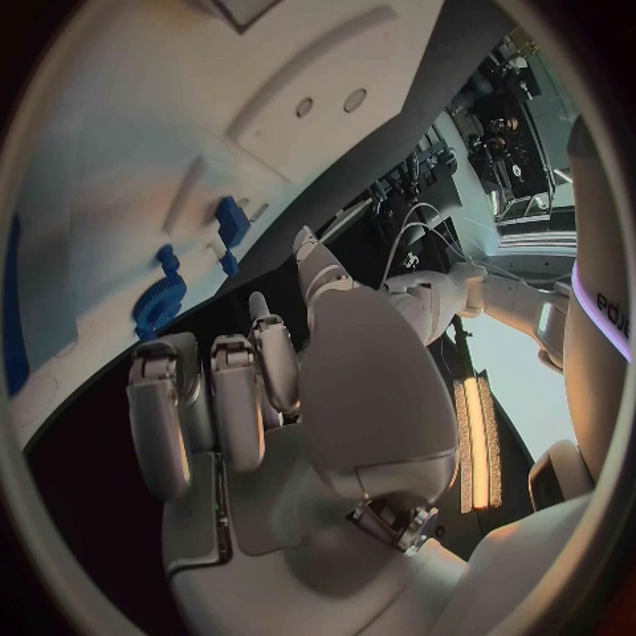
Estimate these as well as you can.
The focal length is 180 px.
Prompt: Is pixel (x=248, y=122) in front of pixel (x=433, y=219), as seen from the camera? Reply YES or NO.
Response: YES

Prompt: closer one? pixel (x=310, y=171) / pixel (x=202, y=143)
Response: pixel (x=202, y=143)

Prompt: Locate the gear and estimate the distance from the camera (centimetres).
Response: (x=159, y=302), 13.4 centimetres

